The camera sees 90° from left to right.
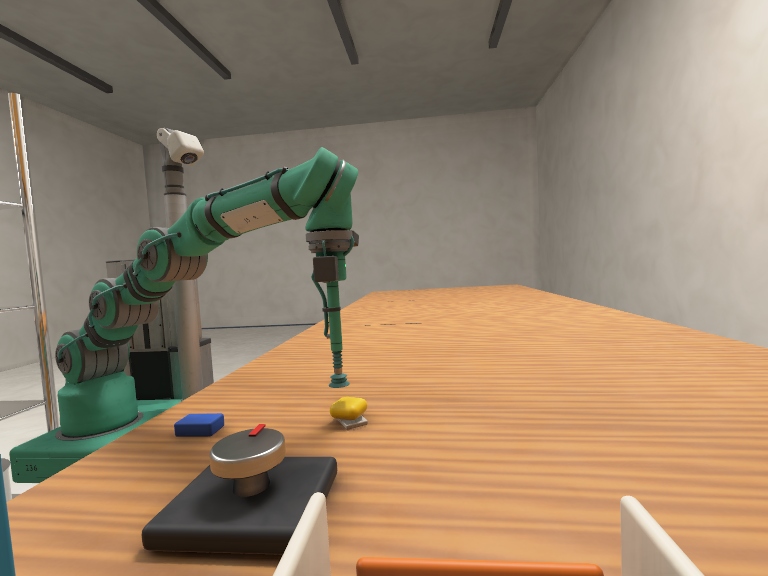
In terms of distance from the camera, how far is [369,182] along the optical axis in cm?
768.3

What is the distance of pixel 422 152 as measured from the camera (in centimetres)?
753.0

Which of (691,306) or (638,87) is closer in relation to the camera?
(691,306)

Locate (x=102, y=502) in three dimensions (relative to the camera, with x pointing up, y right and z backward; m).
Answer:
(-0.234, -0.307, -0.416)

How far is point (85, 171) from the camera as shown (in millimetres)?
6648

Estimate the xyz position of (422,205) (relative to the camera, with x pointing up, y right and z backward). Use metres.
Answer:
(1.645, 0.768, -7.602)

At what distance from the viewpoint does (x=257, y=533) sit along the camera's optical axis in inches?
12.69

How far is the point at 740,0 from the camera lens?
2.57 meters

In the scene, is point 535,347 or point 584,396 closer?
point 584,396

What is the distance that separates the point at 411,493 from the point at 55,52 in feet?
21.54

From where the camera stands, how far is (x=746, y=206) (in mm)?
2603

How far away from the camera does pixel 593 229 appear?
195.72 inches

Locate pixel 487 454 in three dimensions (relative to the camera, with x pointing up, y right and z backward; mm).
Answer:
(-206, 128, -471)

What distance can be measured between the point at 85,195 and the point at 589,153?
8.04 metres

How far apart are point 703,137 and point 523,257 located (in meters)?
4.54

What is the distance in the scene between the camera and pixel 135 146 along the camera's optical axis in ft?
25.74

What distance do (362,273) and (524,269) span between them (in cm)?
321.6

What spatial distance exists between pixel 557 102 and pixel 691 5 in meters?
3.10

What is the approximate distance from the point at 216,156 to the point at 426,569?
356.98 inches

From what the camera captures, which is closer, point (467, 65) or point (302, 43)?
point (302, 43)

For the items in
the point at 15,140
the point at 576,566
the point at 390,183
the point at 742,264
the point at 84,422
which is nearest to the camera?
the point at 576,566

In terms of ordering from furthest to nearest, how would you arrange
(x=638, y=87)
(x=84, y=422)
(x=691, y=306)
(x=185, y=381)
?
(x=638, y=87) → (x=691, y=306) → (x=185, y=381) → (x=84, y=422)

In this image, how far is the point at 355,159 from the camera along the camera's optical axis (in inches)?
302.42
